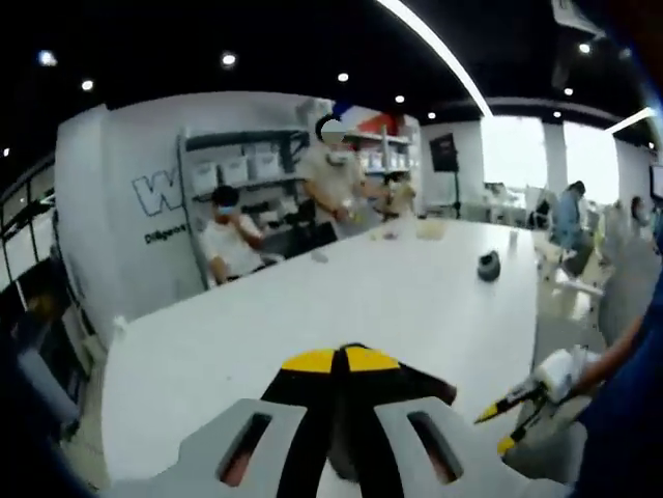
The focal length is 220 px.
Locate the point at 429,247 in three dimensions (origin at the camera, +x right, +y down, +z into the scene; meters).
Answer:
(0.544, -0.017, 1.221)

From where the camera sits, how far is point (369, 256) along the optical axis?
1190 millimetres

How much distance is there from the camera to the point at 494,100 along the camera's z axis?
10.250ft

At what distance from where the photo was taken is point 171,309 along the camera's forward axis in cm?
77.8

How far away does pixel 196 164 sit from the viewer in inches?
82.23

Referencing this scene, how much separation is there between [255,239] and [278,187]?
1.518 meters

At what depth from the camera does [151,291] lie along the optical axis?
1895 millimetres

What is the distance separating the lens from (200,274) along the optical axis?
7.707ft

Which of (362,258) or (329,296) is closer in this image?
(329,296)

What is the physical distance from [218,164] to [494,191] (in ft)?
13.538

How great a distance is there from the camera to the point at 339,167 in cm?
160.5

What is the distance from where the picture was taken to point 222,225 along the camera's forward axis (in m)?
1.525

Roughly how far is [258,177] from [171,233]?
4.068 ft

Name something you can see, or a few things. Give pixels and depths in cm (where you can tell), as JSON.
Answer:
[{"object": "cloth", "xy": [414, 389]}, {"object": "wall shelf", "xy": [240, 136], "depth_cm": 204.8}]

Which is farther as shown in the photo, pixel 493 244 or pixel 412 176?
pixel 412 176

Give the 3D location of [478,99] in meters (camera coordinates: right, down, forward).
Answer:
(2.680, -2.865, 2.798)

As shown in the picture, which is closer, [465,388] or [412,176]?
[465,388]

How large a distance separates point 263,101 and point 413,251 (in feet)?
9.359
